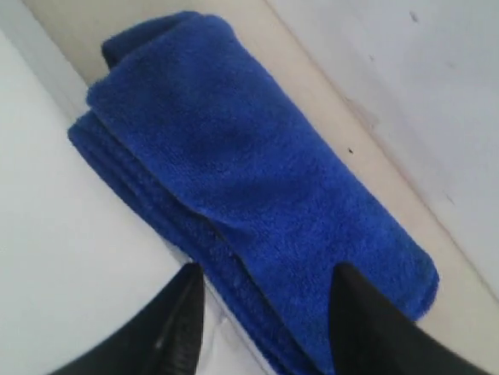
Along the approach direction, how far is the blue cloth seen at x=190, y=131 past the fingertips?
Looks like 5.1 centimetres.

Homework: given the wrist camera view, must the robot's hand move up or down to point directly at the blue cloth?
Nudge it up.

Looking at the gripper, is the blue cloth off to its left or its right?
The blue cloth? left.

